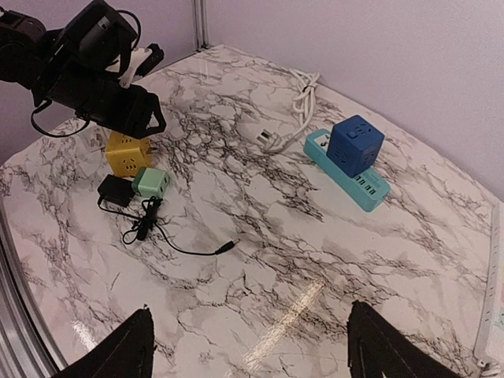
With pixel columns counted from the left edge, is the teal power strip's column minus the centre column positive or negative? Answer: Positive.
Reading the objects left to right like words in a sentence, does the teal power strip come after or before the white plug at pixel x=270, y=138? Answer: After.
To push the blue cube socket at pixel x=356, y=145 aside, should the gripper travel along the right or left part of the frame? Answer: Right.
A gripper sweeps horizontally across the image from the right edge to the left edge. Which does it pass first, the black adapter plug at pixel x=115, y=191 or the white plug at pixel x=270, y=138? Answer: The white plug.
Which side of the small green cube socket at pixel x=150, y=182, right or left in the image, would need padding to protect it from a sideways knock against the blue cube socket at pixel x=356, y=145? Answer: Right.
